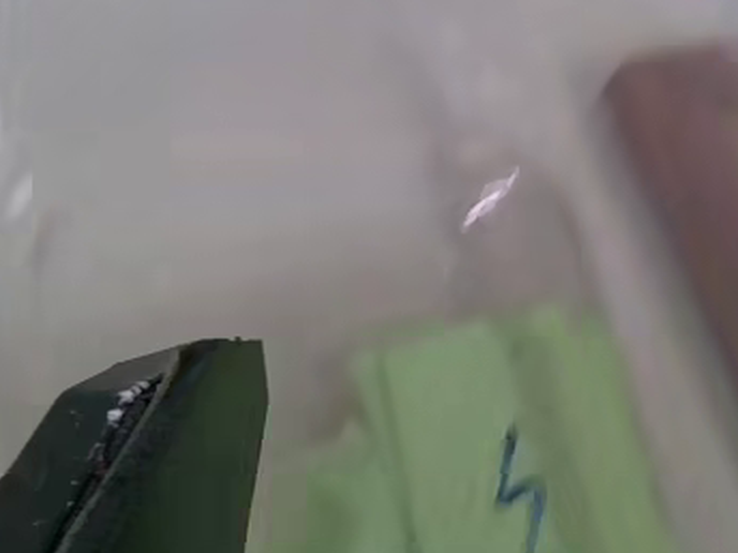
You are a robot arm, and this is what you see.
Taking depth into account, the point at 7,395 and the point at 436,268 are 3.0 inches apart.
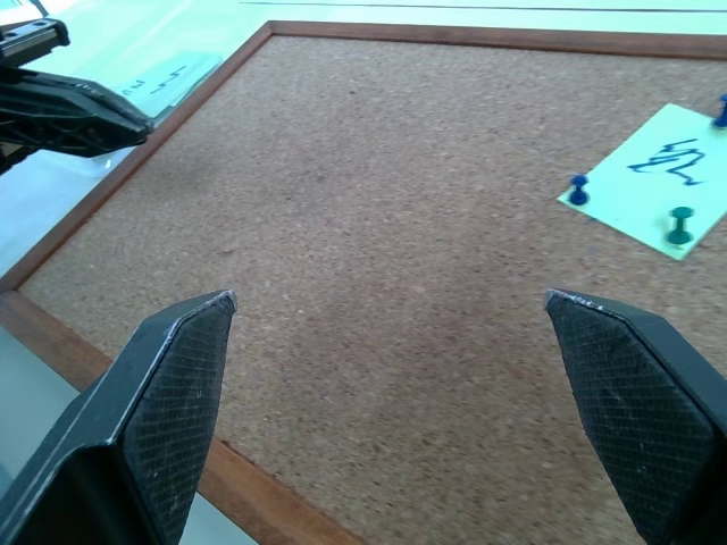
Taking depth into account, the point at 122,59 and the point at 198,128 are 8.0 inches apart.
